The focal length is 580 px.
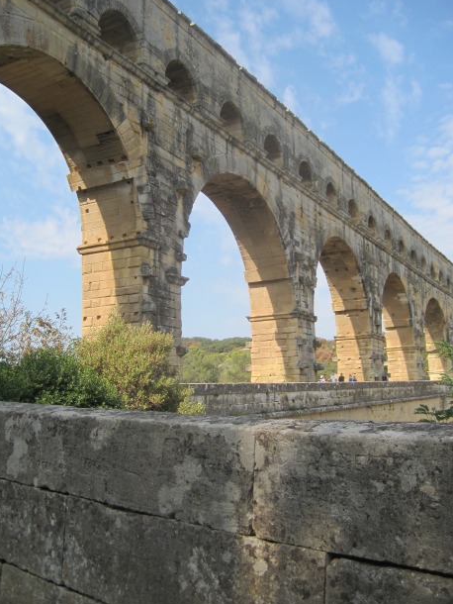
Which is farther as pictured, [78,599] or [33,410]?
[33,410]

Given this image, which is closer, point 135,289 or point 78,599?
point 78,599

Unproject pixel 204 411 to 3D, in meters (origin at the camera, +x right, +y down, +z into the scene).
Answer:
(-0.31, 1.54, 8.29)

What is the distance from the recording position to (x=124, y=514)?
7.34 feet

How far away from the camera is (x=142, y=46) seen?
10939 millimetres

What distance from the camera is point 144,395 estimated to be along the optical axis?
24.0ft

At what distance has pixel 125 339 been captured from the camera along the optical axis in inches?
305

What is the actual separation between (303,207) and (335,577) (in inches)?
624

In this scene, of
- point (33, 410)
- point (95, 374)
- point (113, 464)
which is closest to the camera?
point (113, 464)

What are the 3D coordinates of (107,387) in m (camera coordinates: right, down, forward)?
(-1.20, 0.86, 5.88)

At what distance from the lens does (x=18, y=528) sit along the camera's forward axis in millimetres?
2608

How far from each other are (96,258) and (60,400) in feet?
19.4

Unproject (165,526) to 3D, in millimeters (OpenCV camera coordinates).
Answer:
(-218, 801, 2106)

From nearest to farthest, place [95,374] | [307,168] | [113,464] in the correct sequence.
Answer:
[113,464], [95,374], [307,168]

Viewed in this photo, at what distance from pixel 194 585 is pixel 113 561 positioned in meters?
0.40

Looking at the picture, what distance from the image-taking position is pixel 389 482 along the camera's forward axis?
1637 millimetres

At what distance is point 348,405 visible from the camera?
536 inches

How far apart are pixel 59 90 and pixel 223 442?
9.07 meters

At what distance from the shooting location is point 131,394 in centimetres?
730

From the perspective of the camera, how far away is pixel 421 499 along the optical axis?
158 centimetres

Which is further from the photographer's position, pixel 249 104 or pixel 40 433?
pixel 249 104

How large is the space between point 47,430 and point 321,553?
1379 millimetres

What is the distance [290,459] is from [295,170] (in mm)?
15821
